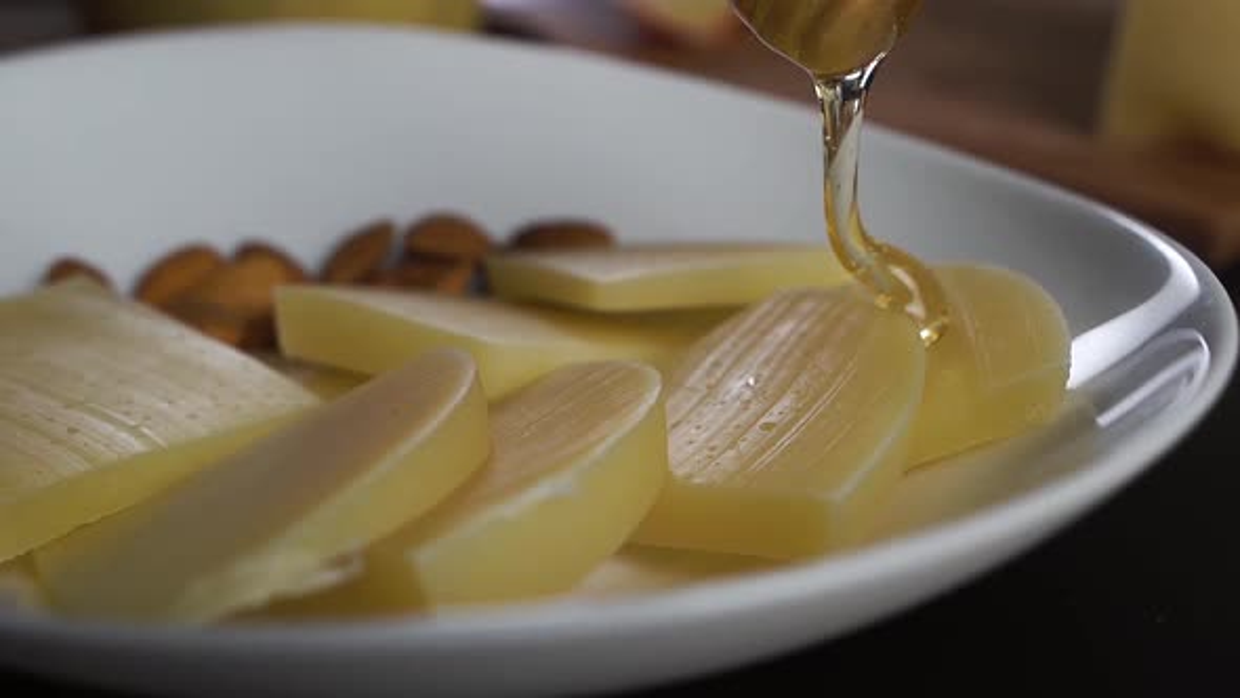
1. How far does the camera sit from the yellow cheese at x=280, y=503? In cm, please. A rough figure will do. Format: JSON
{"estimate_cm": 32}
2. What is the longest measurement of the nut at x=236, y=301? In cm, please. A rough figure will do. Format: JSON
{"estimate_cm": 2}
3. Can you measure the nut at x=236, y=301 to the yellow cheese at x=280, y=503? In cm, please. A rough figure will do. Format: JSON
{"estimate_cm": 15}
